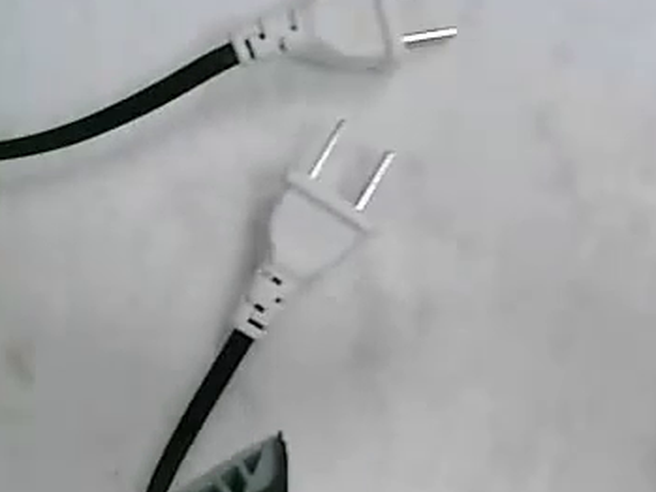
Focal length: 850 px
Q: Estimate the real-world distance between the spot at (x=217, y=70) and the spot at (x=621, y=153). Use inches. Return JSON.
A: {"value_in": 3}
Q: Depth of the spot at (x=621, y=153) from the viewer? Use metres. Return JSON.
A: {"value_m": 0.18}
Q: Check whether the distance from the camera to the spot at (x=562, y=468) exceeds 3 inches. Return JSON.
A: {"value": true}
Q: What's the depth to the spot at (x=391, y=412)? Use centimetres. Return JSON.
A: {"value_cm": 17}
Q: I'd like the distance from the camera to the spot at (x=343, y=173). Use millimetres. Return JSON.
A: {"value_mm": 185}
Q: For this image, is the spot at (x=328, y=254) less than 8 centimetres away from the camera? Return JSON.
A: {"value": false}
